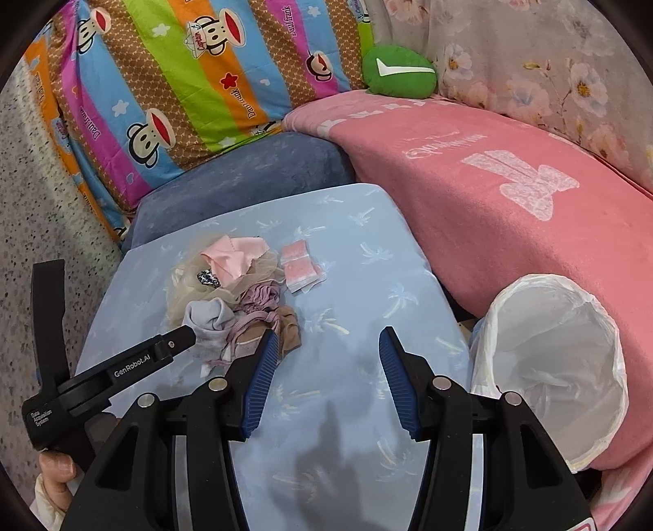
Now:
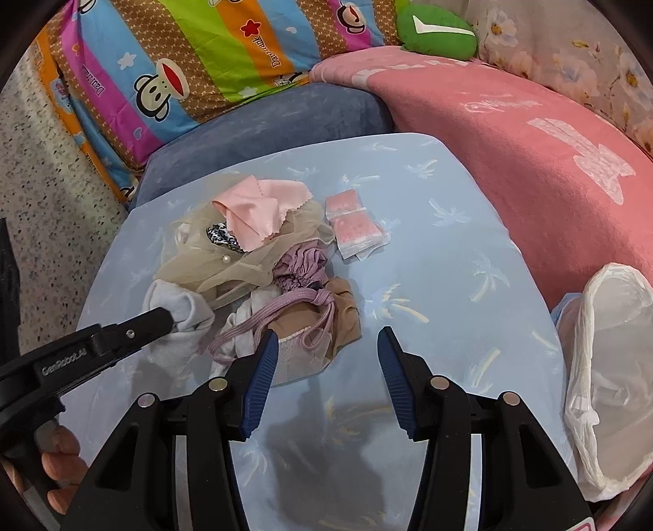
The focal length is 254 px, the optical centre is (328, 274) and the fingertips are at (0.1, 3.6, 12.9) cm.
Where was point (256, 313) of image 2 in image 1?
[230, 327]
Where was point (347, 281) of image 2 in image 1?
[292, 308]
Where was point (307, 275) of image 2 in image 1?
[262, 303]
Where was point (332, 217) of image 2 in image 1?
[284, 262]
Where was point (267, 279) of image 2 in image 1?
[237, 305]
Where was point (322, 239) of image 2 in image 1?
[276, 280]
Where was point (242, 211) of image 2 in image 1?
[221, 261]
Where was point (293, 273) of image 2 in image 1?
[253, 302]
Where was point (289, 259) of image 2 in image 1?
[251, 293]
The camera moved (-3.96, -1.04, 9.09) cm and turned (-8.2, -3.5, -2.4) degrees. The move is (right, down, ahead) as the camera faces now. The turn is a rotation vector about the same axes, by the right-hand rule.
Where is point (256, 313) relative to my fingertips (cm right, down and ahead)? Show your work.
Match in image 1: (230, 327)
Lens distortion: too large to triangulate
Depth: about 15.9 cm
Right of the camera: about -4.7 cm
Down from the camera: about 2.5 cm
Offset = (right, down, depth) - fingertips = (-4.7, 2.5, 15.9) - (0.1, 3.6, 12.9) = (-4.8, -1.1, 3.0) cm
Is that point where the fingertips would close? no
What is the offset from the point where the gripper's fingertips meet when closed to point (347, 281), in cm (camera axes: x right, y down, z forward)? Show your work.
Match in image 1: (292, 308)
Lens distortion: small
With the camera's turn undone = (292, 308) rotated by (8.2, 3.5, 2.4) degrees = (307, 270)
Shift in x = 307 - 347 = -40 px
Pixels from centre = 307 - 328 = -21 px
Depth = (focal length * move right - pixels from centre * move ahead) / shift = (254 * (-3.96) - (-21) * 9.09) / (-40) = (-1005.84 - (-190.89)) / (-40) = -814.95 / (-40) = 20.4 cm
Right of the camera = (x - centre x) * depth / focal length = (347 - 328) * 20.4 / 254 = 1.5 cm
Down from the camera = (y - centre y) * depth / focal length = (281 - 274) * 20.4 / 254 = 0.6 cm
Offset = (right, down, depth) - fingertips = (1.5, 0.6, 20.4) - (0.1, 3.6, 12.9) = (1.4, -3.0, 7.5) cm
Is that point where the fingertips would close? no
